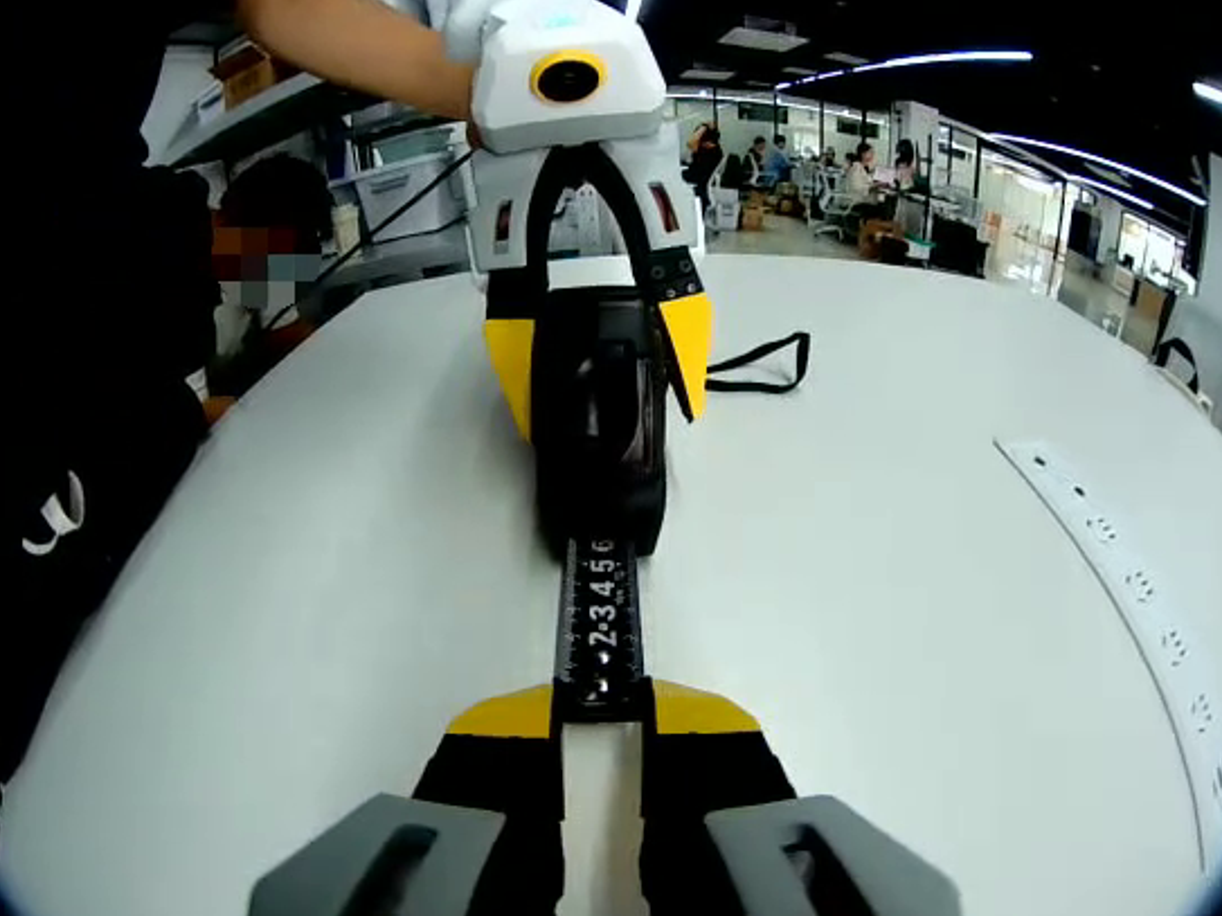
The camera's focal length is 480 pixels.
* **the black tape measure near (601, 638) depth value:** 13 cm
